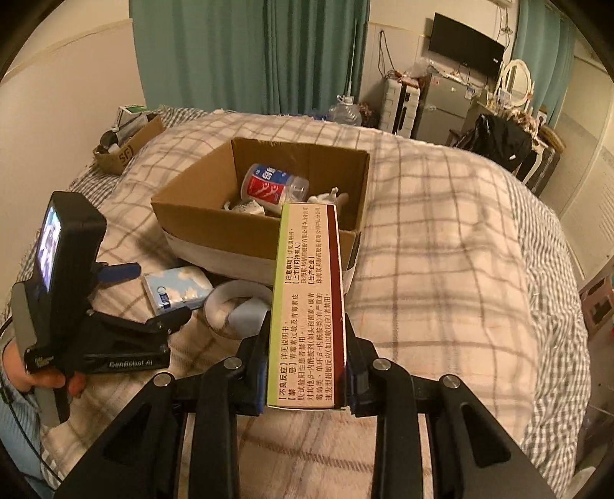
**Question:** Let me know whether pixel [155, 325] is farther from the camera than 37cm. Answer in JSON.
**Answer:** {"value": false}

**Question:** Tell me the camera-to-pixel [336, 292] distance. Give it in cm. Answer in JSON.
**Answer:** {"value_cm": 9.9}

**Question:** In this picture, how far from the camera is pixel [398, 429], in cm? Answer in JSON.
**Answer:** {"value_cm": 4.5}

